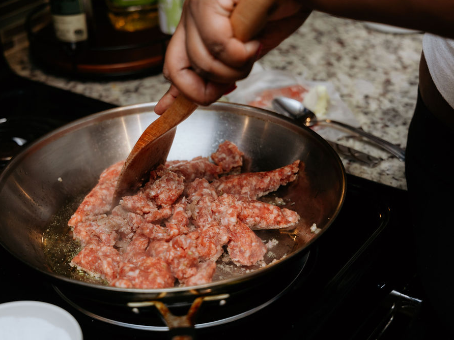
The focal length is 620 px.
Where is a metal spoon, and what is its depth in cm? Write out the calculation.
Location: (312, 121)
Edges: (273, 100), (404, 152)
Span in the image = √((404 - 273)² + (152 - 100)²) = 141 px
True span ≈ 15.1 cm
Depth = focal length × true span / span in the image = 620 × 15.1 / 141 = 66.4 cm
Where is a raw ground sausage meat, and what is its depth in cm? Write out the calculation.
Location: (179, 221)
Edges: (73, 258), (295, 179)
Span in the image = √((295 - 73)² + (258 - 179)²) = 236 px
True span ≈ 19.5 cm
Depth = focal length × true span / span in the image = 620 × 19.5 / 236 = 51.2 cm
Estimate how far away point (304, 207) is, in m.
0.53
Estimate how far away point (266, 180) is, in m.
0.54
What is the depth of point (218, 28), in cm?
39.3
